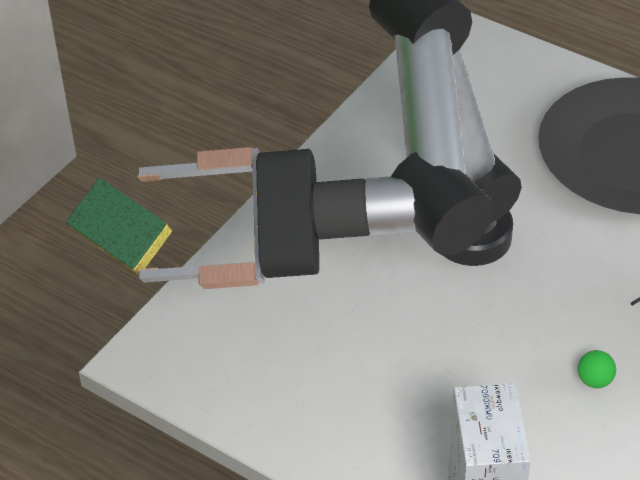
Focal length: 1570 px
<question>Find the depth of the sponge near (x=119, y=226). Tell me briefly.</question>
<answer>Roughly 5.1 feet.</answer>
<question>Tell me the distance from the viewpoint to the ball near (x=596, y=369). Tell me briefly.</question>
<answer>Estimated at 5.7 feet.</answer>
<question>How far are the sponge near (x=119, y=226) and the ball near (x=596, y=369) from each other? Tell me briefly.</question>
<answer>Roughly 1.8 feet in a straight line.</answer>
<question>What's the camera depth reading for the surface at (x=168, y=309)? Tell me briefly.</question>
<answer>About 6.1 feet.</answer>
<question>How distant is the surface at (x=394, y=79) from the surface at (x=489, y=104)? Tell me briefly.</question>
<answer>Estimated: 0.4 feet.</answer>
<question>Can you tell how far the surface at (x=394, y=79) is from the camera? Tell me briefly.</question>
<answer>Close to 7.0 feet.</answer>
